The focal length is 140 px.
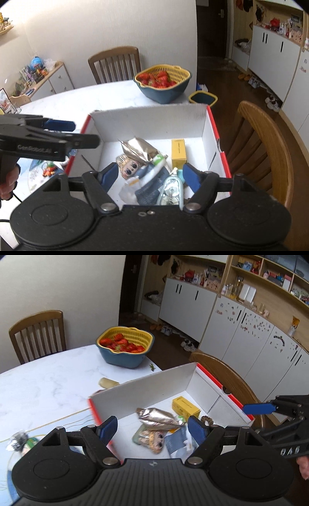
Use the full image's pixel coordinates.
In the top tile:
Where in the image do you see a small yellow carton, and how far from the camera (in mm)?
[178, 152], 294 mm

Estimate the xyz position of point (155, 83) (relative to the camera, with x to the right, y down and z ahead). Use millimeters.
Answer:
(13, -159, 456)

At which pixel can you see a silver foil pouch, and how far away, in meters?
(138,148), 0.295 meters

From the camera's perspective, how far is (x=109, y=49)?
3.563 feet

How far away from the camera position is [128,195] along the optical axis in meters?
0.235

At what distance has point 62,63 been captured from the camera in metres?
1.108

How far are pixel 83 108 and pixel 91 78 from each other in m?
0.939

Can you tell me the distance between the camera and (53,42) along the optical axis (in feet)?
3.082

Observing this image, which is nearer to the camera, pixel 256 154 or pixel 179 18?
pixel 179 18

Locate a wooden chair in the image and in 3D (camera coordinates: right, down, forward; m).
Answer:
[266,147], at (0.358, 0.047, 0.341)

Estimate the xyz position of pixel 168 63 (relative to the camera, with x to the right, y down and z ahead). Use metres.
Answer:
(0.148, -0.630, 1.216)

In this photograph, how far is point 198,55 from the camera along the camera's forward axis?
96.75 inches

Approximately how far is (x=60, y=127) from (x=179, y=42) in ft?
3.971

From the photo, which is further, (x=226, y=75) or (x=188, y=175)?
(x=226, y=75)

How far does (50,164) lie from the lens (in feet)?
1.131

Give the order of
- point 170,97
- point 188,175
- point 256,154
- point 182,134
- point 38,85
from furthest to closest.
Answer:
point 256,154, point 38,85, point 170,97, point 182,134, point 188,175

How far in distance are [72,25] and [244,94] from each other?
221.8 centimetres

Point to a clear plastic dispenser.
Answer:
[172,191]

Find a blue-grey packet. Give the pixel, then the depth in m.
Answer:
[151,187], 0.254 m

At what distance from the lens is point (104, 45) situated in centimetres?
106.0

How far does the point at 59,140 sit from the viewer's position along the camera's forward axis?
0.390 ft

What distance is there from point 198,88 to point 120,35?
0.978 m
